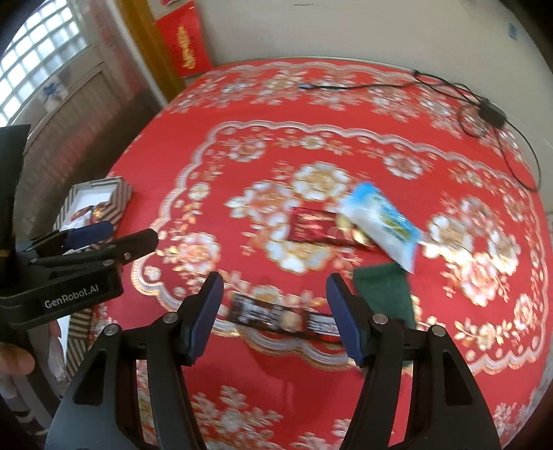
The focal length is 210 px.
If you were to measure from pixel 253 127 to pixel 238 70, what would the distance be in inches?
11.77

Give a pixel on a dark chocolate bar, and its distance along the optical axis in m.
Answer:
(280, 317), 0.156 m

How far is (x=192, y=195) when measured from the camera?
24.6cm

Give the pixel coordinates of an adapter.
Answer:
(491, 113)

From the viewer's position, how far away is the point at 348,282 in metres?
0.17

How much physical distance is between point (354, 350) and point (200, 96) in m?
0.50

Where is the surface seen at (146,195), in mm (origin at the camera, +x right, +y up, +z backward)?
(-185, 45, -268)

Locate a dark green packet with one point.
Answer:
(384, 291)

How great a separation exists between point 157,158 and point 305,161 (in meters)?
0.25

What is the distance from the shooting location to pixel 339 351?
144 mm

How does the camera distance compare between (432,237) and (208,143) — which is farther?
(208,143)

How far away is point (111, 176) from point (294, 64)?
0.47 m

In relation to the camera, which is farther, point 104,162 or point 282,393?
point 104,162

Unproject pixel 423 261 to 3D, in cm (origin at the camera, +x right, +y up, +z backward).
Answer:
(13.9, -3.2, -16.1)

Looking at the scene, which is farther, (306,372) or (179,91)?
(179,91)

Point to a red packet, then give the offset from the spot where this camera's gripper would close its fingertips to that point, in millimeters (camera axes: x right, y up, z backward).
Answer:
(311, 227), offset (33, 36, -62)

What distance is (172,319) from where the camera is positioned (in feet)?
0.24

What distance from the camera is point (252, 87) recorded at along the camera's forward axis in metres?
0.36

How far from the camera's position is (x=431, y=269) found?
0.15 metres

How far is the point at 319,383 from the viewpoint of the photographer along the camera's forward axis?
13.4cm

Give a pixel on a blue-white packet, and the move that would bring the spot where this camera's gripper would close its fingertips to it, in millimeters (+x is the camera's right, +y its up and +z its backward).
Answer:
(384, 223), offset (88, 39, -27)

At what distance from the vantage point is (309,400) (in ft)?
0.42
